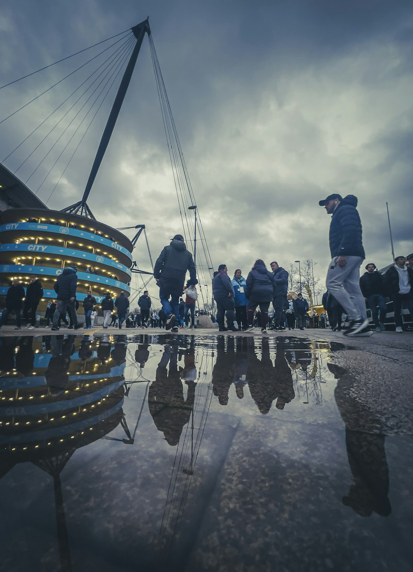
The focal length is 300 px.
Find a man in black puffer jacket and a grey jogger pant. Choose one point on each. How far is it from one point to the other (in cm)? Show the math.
Man in black puffer jacket: pixel (346, 261), depth ~ 405.4 cm
Grey jogger pant: pixel (347, 287), depth ~ 424.6 cm
Gap in the image plane ~ 35.4 cm
Depth gap = 424.6 - 405.4 = 19.2 cm
Straight-line distance = sqrt(gap in the image plane**2 + depth gap**2) = sqrt(35.4**2 + 19.2**2) = 40.3 cm
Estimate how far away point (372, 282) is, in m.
6.19
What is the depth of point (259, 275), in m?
5.76
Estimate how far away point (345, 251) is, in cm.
401.0
